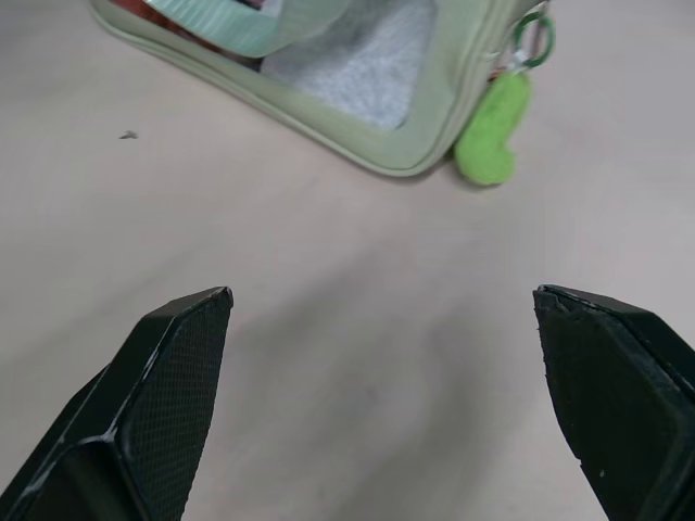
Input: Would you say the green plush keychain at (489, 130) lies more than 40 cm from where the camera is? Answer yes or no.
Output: No
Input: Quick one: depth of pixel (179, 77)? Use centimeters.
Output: About 26.3 cm
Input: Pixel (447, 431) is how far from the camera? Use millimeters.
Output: About 149 mm
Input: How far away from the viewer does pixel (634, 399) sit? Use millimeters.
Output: About 64 mm
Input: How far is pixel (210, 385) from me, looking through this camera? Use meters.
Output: About 0.086 m
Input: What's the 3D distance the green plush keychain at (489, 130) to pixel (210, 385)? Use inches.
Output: About 7.6 in
